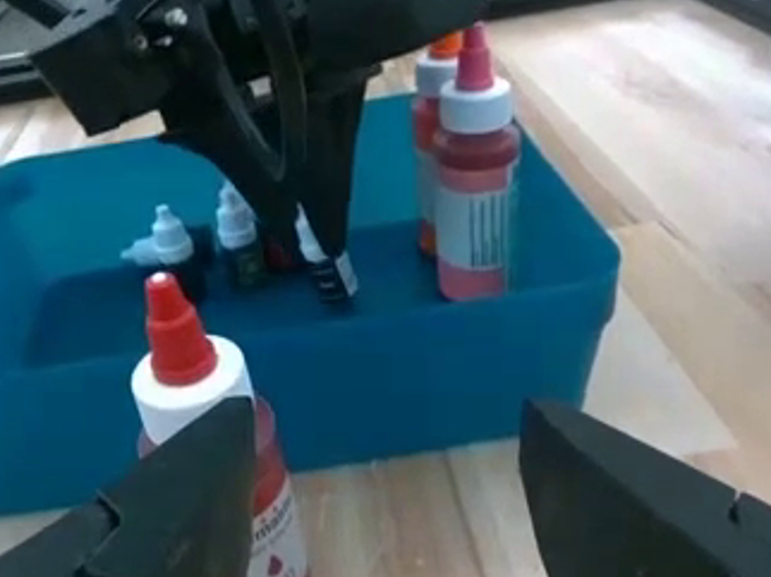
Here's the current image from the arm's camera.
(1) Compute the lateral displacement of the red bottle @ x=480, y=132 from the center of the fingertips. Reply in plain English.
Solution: Lining my fingers up with the red bottle @ x=480, y=132 takes a sideways move of 5.3 cm right.
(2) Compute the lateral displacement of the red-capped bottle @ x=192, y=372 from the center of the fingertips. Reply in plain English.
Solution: Lining my fingers up with the red-capped bottle @ x=192, y=372 takes a sideways move of 3.8 cm left.
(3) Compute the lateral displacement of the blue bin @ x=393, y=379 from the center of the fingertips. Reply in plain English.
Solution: Lining my fingers up with the blue bin @ x=393, y=379 takes a sideways move of 1.5 cm right.
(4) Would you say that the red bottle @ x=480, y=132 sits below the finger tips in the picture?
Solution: No.
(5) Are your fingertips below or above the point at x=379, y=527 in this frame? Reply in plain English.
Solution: In the frame, the fingertips are above the point at x=379, y=527.
